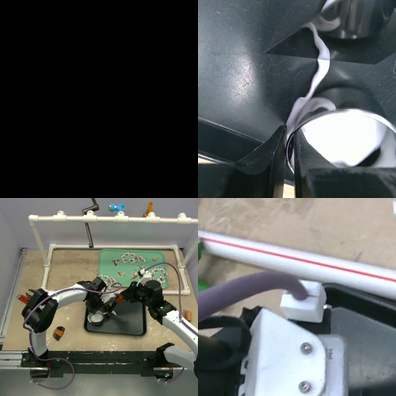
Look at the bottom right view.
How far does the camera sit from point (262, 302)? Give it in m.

About 0.436 m from the camera.

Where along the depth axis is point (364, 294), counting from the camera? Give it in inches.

The depth is 13.1 in.

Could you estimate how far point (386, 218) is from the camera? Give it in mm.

Close to 375 mm.

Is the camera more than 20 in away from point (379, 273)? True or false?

False.

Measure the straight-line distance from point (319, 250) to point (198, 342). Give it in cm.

~20.3 cm

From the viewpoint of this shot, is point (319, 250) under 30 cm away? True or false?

False.

